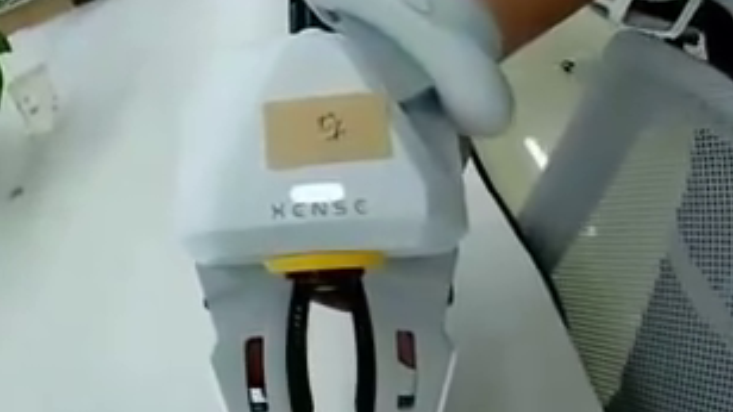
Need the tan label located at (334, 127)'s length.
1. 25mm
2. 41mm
1
